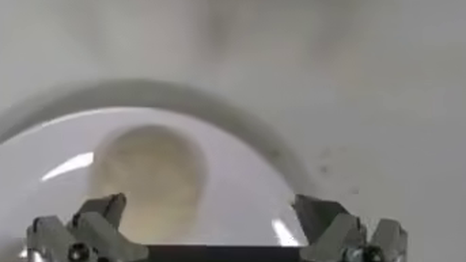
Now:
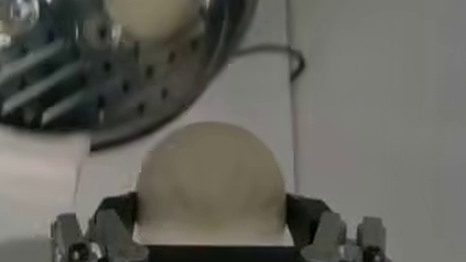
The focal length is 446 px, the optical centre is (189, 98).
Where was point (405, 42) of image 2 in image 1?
out of view
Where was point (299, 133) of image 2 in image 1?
out of view
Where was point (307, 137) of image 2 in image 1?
out of view
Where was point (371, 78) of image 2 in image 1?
out of view
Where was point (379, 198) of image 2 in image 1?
out of view
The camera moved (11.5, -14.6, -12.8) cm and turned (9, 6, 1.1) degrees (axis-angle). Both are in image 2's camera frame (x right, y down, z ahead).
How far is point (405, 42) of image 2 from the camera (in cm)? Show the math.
In image 1: out of view, so can't triangulate
Depth ≈ 65.4 cm
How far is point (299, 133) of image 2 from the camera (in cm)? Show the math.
In image 1: out of view, so can't triangulate
Depth ≈ 57.2 cm
